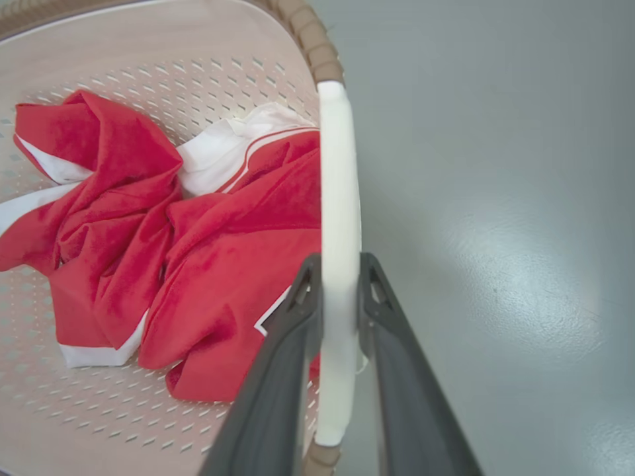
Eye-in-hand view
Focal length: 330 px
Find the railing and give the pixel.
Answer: railing not visible
How far is the point at (245, 295) located from the point at (38, 406)? I need it in m. Number only.
Answer: 0.154
Point to the white handle.
Answer: (337, 164)
